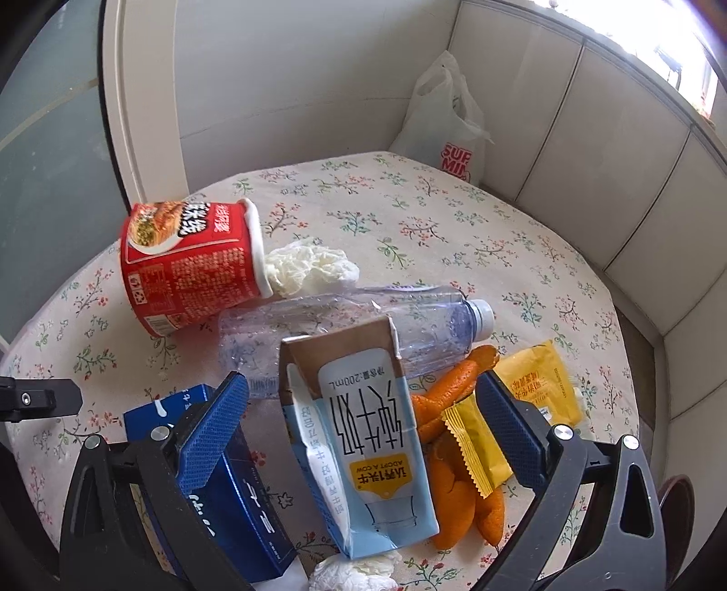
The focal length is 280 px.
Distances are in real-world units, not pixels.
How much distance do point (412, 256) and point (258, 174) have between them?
0.769 feet

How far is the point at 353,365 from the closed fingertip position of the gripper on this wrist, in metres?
0.013

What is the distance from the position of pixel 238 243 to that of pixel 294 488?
0.142 meters

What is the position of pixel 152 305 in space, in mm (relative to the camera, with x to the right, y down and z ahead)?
(-119, 5, 124)

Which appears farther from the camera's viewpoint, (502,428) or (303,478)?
(303,478)

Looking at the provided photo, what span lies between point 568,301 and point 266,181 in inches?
16.23

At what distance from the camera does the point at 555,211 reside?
731mm

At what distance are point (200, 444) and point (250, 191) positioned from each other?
31.0cm

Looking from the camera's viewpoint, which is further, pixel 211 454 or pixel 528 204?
pixel 528 204

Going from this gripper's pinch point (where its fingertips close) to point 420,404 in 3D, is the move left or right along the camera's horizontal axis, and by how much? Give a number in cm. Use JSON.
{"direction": "right", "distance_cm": 3.2}

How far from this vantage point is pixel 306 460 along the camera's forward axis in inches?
4.34

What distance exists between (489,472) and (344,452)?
8.6 centimetres

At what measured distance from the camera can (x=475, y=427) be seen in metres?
0.139

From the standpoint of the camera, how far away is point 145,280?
0.118 meters

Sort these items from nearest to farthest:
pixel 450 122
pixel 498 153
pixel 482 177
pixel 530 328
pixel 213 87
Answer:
1. pixel 530 328
2. pixel 213 87
3. pixel 450 122
4. pixel 498 153
5. pixel 482 177

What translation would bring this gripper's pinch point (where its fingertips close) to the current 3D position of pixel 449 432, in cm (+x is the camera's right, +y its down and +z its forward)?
(4.7, 3.9, 1.0)

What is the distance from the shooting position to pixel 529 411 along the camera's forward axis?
0.075 metres

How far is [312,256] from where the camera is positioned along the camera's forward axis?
21.7cm

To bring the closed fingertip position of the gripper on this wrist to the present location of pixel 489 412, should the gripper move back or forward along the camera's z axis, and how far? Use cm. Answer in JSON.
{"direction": "back", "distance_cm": 3.7}

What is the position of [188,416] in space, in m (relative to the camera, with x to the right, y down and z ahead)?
(-0.058, 0.040, 0.073)

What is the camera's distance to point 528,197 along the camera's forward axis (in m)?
0.774

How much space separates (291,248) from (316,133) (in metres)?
0.459

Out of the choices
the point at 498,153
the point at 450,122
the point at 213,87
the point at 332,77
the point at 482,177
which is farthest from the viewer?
the point at 482,177

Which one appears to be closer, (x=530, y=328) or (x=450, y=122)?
(x=530, y=328)

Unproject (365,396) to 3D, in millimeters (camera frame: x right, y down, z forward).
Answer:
(0, 45, 121)

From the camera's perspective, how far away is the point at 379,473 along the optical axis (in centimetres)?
11.2

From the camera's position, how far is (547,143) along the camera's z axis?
621 mm
